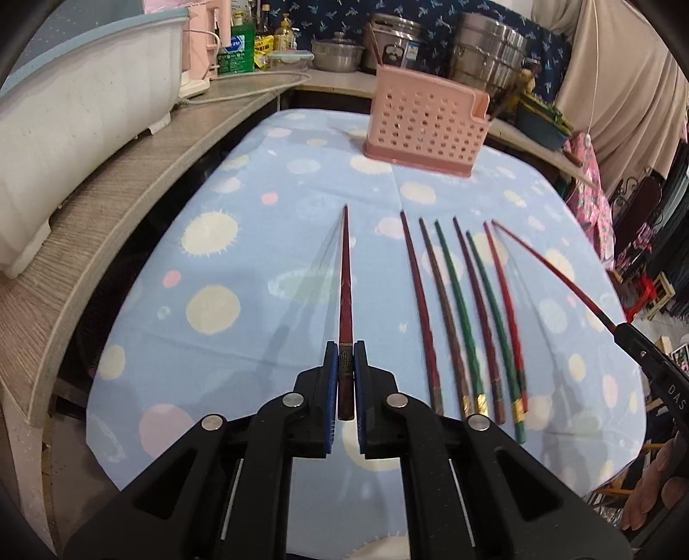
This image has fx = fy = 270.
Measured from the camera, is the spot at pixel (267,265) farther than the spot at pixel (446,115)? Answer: no
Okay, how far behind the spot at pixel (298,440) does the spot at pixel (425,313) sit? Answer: around 15.6 cm
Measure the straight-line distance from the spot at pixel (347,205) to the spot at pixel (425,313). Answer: around 15.2 cm
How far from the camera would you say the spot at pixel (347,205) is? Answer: around 29.4 cm
